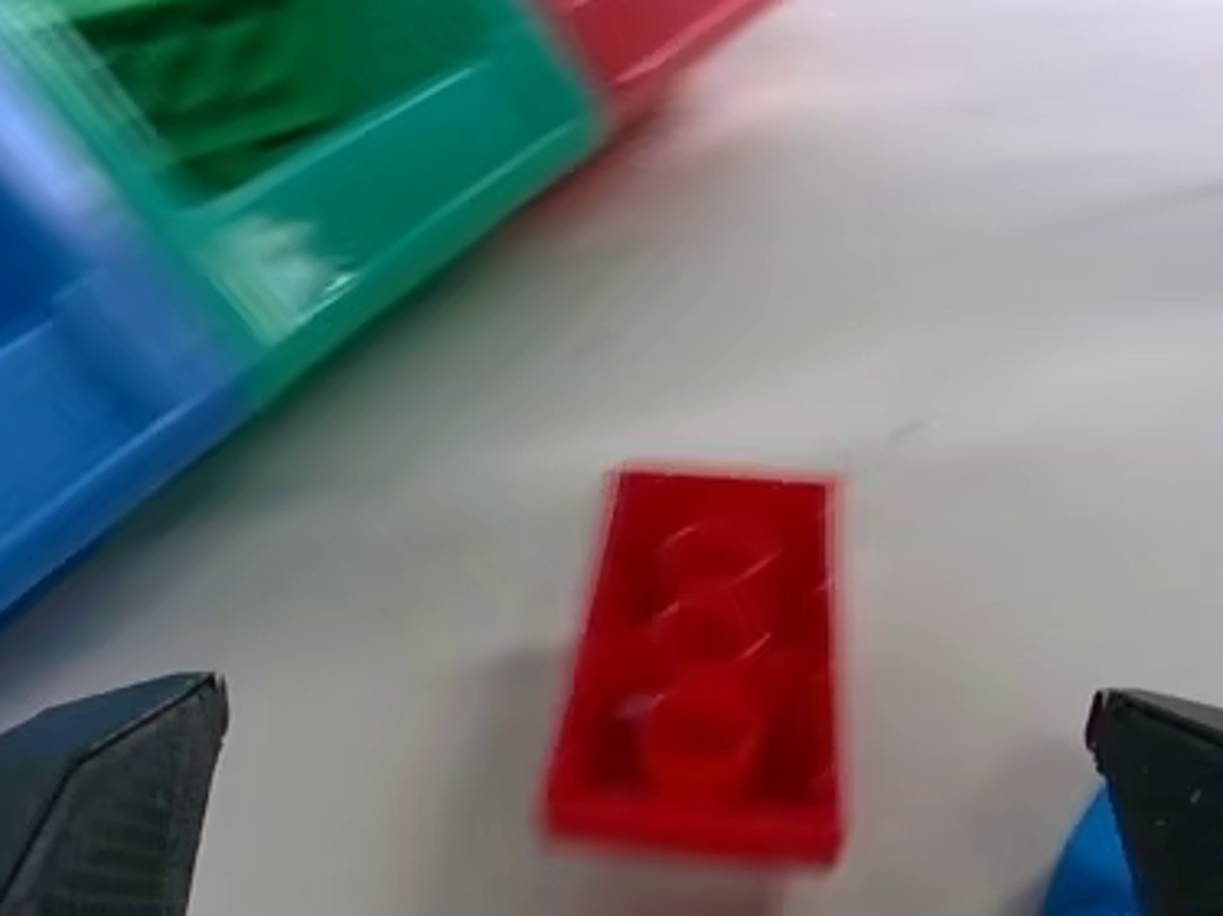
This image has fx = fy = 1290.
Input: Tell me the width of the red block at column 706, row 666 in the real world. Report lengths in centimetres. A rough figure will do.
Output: 3
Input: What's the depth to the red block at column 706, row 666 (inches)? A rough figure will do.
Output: 6
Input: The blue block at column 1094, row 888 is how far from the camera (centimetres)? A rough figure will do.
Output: 14
